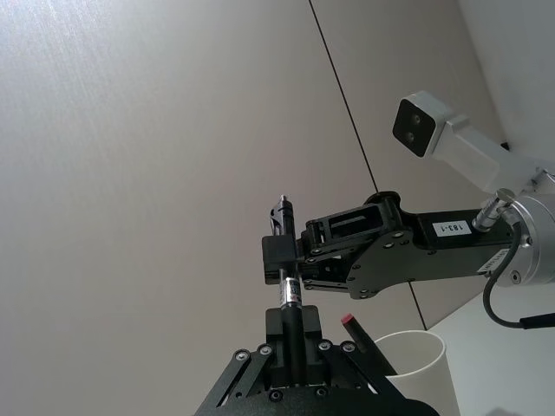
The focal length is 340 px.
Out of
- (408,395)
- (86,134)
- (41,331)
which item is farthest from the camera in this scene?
(86,134)

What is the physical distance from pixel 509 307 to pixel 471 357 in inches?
6.71

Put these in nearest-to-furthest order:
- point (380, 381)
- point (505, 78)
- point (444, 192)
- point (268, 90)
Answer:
point (380, 381), point (268, 90), point (444, 192), point (505, 78)

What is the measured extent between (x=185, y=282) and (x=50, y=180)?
0.20 m

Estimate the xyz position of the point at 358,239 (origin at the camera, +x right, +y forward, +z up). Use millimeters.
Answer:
(42, 180, -19)

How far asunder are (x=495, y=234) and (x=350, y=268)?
91mm

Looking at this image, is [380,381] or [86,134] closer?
[380,381]

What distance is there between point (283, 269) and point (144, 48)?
429mm

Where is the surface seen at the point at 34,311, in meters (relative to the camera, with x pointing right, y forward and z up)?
(-0.271, 0.375, -0.121)

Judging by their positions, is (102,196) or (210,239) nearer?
(102,196)

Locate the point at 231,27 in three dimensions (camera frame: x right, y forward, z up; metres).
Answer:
(-0.074, 0.528, 0.273)

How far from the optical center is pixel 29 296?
37.5cm

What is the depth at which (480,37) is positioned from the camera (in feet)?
2.48

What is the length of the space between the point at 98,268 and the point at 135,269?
0.04m

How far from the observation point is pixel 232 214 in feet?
1.60

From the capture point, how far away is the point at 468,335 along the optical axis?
21.26 inches

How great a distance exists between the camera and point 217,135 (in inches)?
19.44

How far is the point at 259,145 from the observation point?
1.705ft

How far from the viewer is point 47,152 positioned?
0.40m

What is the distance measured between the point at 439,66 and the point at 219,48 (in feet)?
1.59

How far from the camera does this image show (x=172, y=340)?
1.412ft

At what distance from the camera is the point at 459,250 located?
20.1cm

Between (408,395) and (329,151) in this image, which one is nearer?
(408,395)
